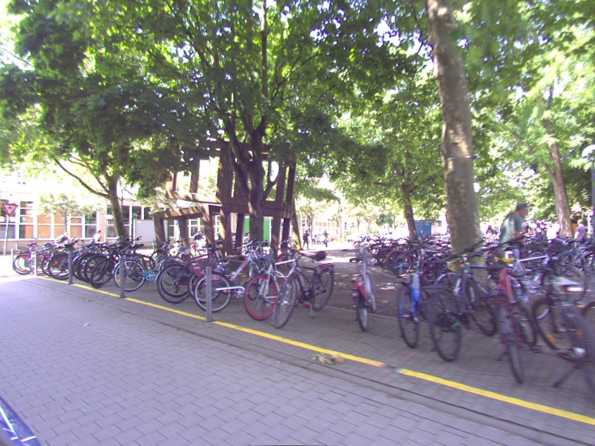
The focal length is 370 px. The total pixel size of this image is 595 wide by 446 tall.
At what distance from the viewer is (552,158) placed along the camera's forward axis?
23.1m

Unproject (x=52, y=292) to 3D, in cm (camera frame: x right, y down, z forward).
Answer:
(-557, 154, 836)

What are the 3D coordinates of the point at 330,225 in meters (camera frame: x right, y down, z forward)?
(5.24, 0.39, 60.04)

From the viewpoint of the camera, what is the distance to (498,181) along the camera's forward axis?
43.8 metres

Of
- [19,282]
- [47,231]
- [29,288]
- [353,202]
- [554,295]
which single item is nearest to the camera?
[554,295]

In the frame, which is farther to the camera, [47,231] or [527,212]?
[47,231]

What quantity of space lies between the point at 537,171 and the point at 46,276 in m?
24.9

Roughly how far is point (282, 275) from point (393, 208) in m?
37.3

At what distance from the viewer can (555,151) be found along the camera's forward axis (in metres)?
22.8

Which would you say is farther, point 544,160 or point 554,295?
point 544,160

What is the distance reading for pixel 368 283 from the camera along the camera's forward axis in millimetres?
9390

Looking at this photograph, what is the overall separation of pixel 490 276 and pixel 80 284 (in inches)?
363

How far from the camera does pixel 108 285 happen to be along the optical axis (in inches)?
356

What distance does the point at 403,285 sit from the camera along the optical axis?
894 cm

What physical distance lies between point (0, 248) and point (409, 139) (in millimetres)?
30277

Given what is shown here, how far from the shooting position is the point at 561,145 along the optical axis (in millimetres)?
25730

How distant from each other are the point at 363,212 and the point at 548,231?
20862mm

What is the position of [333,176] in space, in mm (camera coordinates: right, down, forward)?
(1407, -1771, 14576)

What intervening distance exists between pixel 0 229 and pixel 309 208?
971 inches

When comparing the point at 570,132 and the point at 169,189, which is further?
the point at 570,132

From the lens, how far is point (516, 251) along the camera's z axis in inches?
275

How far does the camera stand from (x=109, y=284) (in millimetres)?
9373

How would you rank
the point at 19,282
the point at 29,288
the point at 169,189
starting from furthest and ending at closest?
the point at 169,189
the point at 19,282
the point at 29,288
